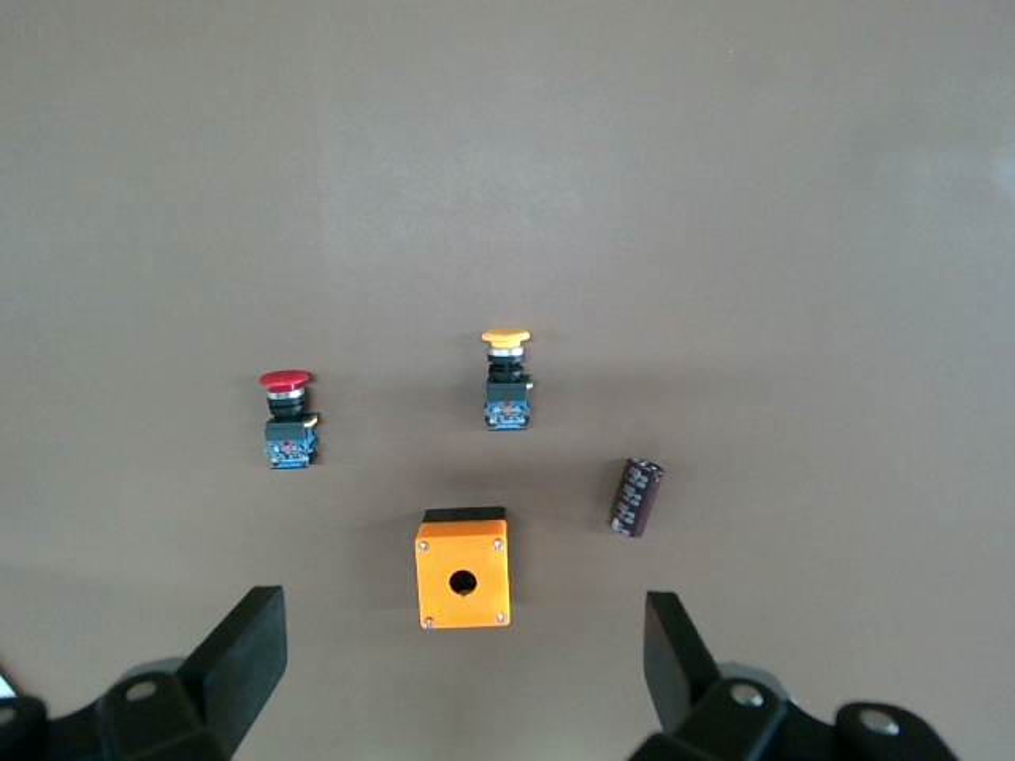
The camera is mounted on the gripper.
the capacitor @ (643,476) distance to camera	50.9 cm
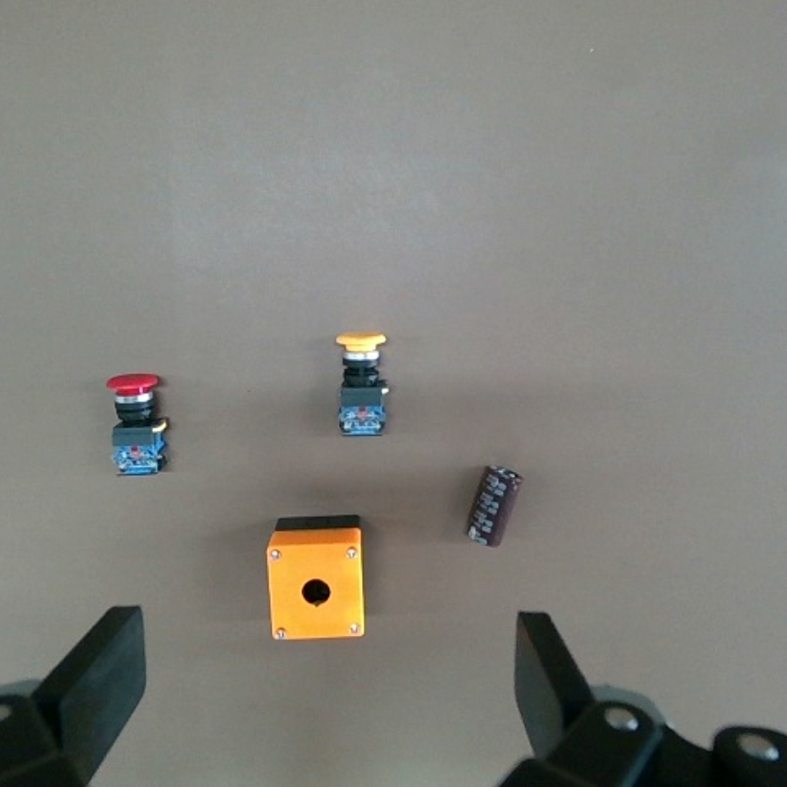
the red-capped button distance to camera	49.0 cm
